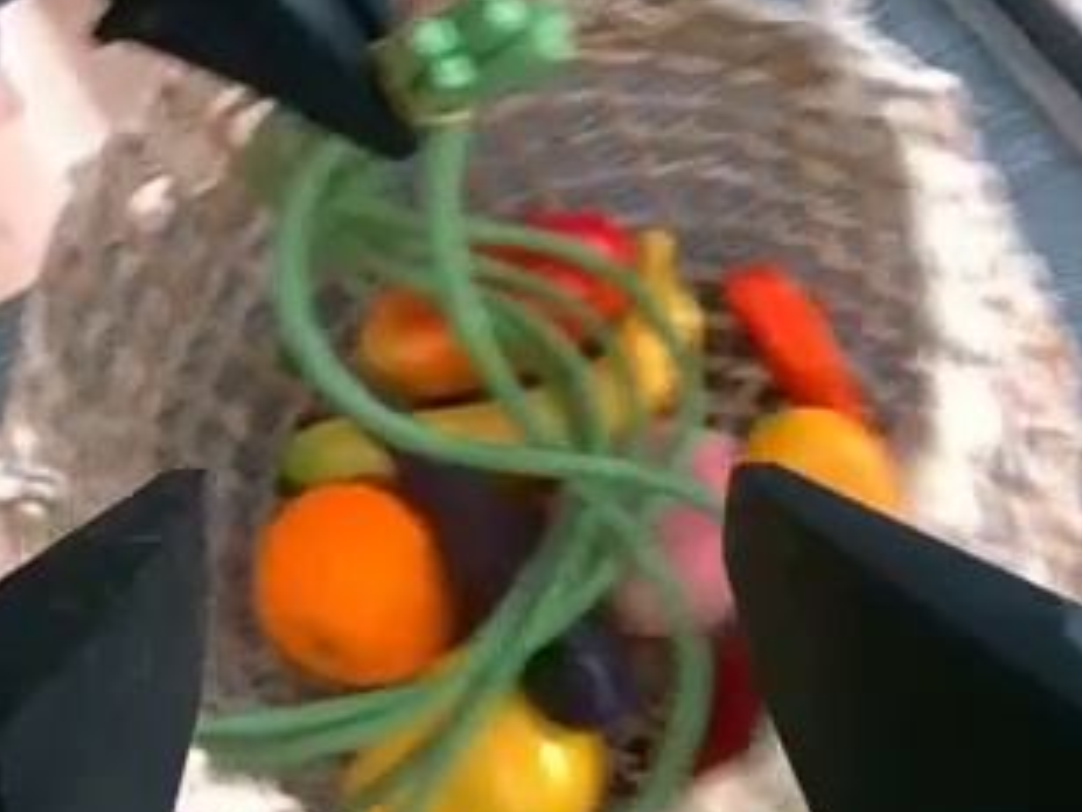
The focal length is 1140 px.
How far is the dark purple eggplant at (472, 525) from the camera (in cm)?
40.7
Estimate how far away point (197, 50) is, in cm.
25.2
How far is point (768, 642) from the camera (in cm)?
9.6
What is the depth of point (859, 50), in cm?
27.5
